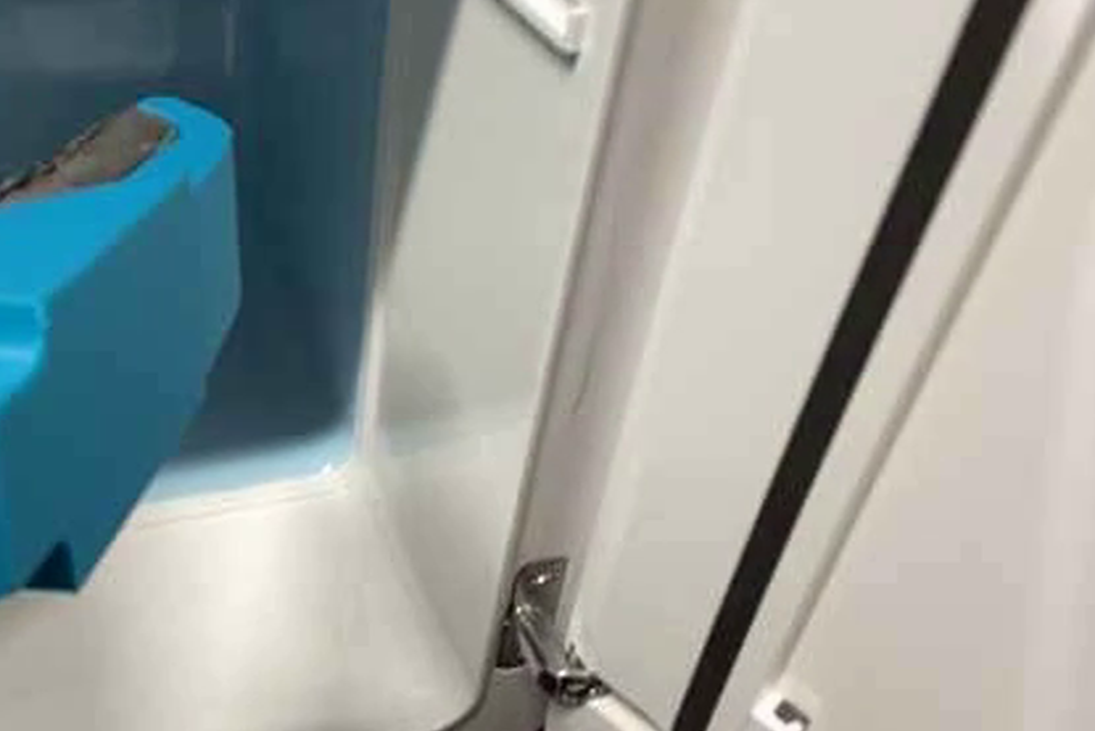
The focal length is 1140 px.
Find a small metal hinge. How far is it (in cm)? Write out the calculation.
Location: (534, 645)
Edges: (520, 572), (562, 705)
Apparent size = sqrt((562 - 520)^2 + (705 - 572)^2) = 139 px
Actual size ≈ 2.7 cm
Distance from the camera = focal length * actual size / apparent size = 1140 * 2.7 / 139 = 22.1 cm
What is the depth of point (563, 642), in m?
0.232
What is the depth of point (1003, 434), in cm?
15.0
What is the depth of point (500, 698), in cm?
25.3
